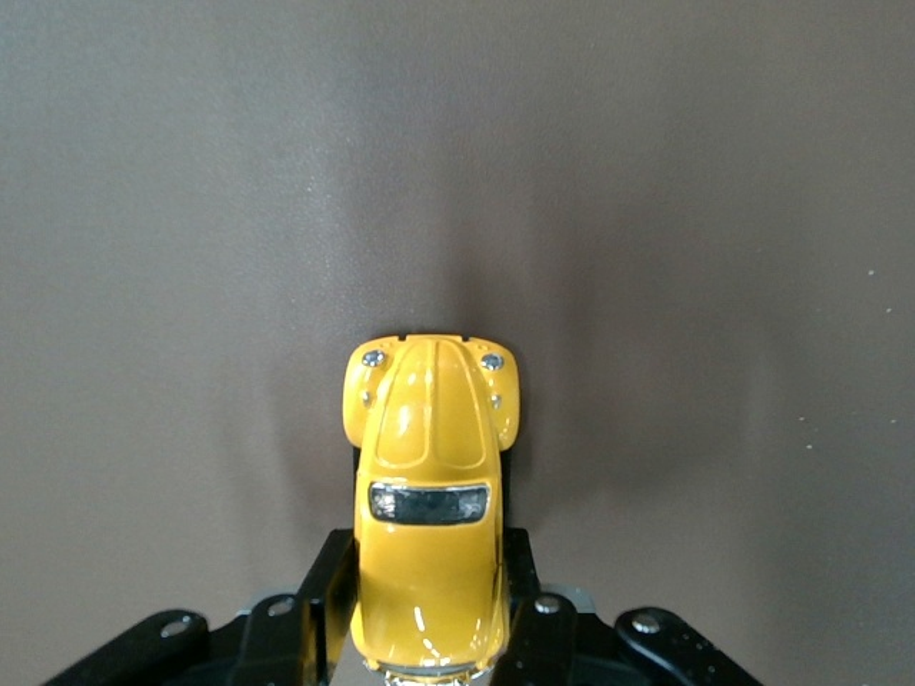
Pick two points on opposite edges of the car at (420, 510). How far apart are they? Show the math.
Physical size ≈ 3.6 cm
Opposite edges: (355, 510), (502, 510)
Apparent size = 502 - 355 = 147 px
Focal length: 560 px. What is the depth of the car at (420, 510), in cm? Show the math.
Depth = focal length × physical size / apparent size = 560 × 3.6 / 147 = 13.7 cm
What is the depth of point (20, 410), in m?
0.160
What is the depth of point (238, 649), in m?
0.109
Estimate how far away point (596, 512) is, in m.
0.170
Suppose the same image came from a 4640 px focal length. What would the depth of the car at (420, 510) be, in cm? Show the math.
Depth = focal length × physical size / apparent size = 4640 × 3.6 / 147 = 113.6 cm
